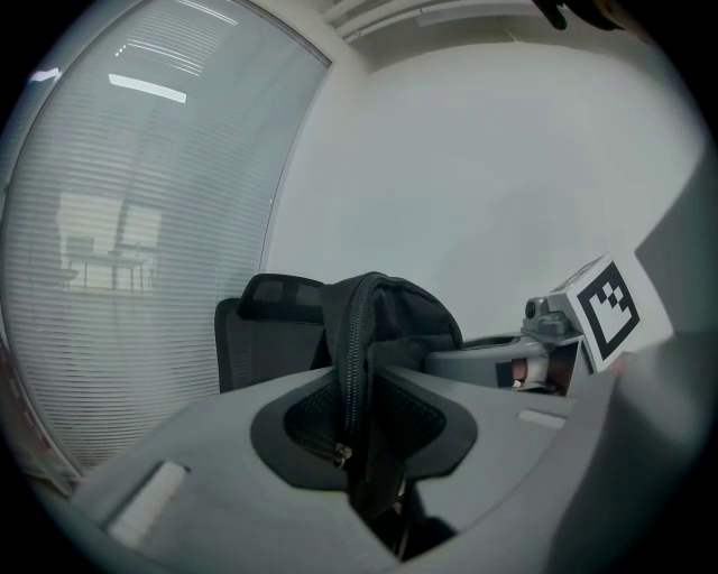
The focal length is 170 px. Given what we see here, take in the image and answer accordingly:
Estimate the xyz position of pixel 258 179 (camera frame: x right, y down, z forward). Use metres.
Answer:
(-0.406, -0.428, 0.559)

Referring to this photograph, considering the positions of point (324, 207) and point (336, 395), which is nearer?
point (336, 395)

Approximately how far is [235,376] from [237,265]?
0.413 metres

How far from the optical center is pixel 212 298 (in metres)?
0.515

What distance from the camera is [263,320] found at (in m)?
0.582

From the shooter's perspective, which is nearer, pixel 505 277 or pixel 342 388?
pixel 342 388

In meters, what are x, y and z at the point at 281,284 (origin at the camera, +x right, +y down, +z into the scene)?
(-0.302, -0.005, 0.618)

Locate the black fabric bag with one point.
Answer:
[393,320]

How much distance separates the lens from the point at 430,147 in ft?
1.770

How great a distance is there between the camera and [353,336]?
0.093 metres

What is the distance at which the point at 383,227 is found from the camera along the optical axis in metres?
0.639

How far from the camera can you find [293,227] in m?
0.700

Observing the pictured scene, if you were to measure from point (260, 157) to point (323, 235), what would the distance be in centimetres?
43.7

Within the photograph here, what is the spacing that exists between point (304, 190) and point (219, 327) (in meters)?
0.673

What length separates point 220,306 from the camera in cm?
52.5

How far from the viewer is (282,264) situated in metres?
0.699

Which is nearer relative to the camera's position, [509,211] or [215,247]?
[509,211]

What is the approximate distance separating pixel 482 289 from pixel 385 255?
36.1cm
